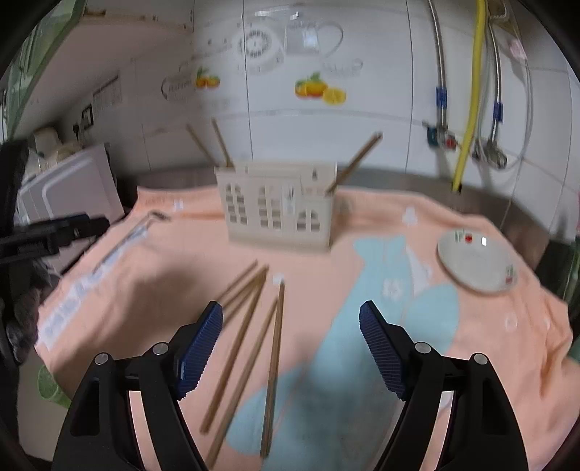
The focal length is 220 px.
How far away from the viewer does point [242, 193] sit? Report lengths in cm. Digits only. 34
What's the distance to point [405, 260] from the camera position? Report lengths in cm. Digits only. 36
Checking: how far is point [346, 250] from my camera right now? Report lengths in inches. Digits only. 15
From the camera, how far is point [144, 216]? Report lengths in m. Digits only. 0.50
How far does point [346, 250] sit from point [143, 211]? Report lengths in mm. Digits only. 564
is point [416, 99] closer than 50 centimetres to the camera yep
